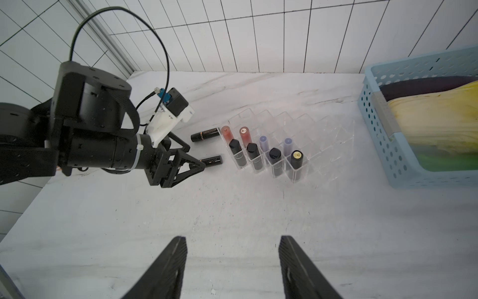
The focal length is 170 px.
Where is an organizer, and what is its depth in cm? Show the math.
Pixel: (322, 139)
Endpoints: (223, 141), (352, 153)
Size in pixels = sqrt((352 - 223)^2 + (153 - 141)^2) = 130 px
Physical size ≈ 26.0 cm
Distance from the camera = focal length * physical size / size in pixels = 170 * 26.0 / 130 = 34.0 cm
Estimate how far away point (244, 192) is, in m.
0.355
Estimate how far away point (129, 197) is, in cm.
42.9
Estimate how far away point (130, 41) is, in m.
0.643
